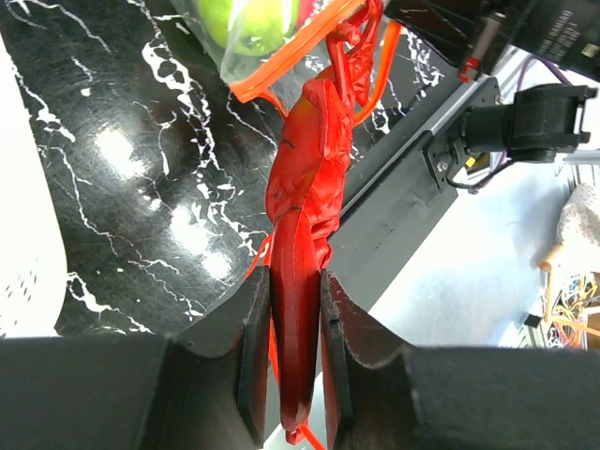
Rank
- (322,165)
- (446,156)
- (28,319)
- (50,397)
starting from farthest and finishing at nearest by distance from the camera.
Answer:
(446,156) > (28,319) > (322,165) > (50,397)

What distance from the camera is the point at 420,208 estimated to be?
0.494 metres

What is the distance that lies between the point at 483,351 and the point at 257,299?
7.5cm

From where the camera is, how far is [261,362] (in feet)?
0.314

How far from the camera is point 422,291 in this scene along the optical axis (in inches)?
20.67

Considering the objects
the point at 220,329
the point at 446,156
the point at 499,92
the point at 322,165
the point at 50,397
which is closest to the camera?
the point at 50,397

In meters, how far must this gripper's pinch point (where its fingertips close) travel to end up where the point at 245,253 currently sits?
0.208

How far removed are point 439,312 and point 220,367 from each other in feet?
1.859

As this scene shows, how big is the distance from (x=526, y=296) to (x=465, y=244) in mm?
287

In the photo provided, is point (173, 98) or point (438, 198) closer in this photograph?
point (173, 98)

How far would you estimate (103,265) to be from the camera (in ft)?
0.916

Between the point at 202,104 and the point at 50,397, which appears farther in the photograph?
the point at 202,104

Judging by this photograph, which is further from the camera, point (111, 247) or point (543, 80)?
point (543, 80)

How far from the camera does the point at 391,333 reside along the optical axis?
0.081 m

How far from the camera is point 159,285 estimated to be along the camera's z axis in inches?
12.09

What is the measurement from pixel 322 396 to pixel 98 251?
305 mm

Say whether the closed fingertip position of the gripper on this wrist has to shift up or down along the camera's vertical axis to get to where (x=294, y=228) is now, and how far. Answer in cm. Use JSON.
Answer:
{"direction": "up", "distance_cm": 1.9}

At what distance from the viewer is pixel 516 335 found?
0.745 m

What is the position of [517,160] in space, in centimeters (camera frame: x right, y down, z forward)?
(27.3, -8.6, 45.8)

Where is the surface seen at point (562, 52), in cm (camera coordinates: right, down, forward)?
(15.7, -10.6, 21.7)

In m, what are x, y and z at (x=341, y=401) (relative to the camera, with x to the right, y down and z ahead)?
(0.006, 0.026, 0.055)

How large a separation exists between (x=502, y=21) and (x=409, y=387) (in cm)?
25.7

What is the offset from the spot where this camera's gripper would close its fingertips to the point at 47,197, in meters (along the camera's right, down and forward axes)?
(-0.126, -0.035, 0.033)

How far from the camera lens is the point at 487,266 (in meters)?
0.631

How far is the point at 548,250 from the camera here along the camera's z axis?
77.6 cm

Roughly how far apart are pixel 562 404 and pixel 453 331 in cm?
62.6

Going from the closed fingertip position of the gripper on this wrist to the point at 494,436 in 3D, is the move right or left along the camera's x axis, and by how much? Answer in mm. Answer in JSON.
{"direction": "right", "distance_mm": 17}
